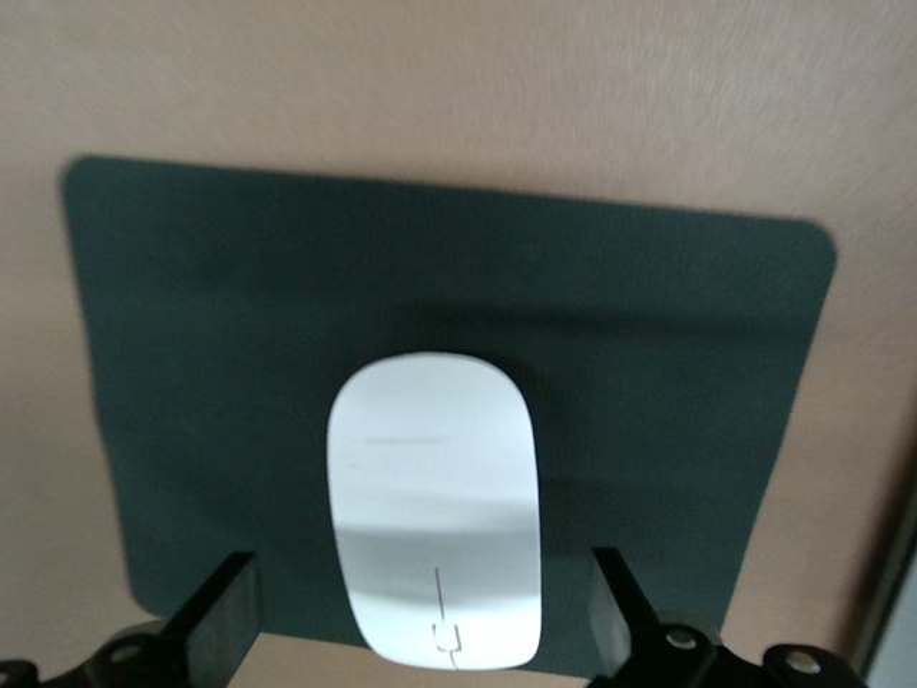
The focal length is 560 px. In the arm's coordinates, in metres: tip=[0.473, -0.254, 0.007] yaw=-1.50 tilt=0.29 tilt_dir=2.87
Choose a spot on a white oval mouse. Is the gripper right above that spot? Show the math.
White oval mouse: at (431, 443)
Where the gripper would land: (428, 560)
Error right in the picture ≈ 0.002 m
Error up in the picture ≈ 0.039 m
Picture right, in the arm's axes = (cos(yaw), sin(yaw)) = (cos(-1.50), sin(-1.50)) = (0.071, -0.997)
Picture up, in the arm's axes = (-sin(yaw), cos(yaw)) = (0.997, 0.071)
Move = error right × picture right + error up × picture up = 0.002 × (0.071, -0.997) + 0.039 × (0.997, 0.071) = (0.039, 0.001) m
Target = tip + move = (0.473, -0.254) + (0.039, 0.001) = (0.512, -0.253) m
Length of the move = √(0.039² + 0.001²) = 0.039 m
Lined up (within 0.02 m)? 0.039 ≥ 0.02, so no
